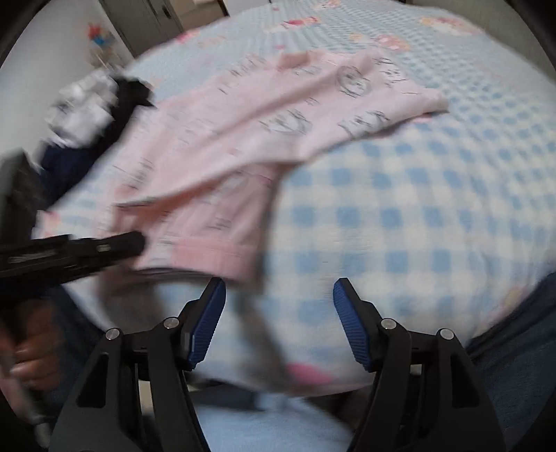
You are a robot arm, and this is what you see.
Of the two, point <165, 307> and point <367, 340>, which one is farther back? Point <165, 307>, I'd say.
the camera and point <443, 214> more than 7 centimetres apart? yes
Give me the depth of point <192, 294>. Its depth is about 14.4 centimetres.
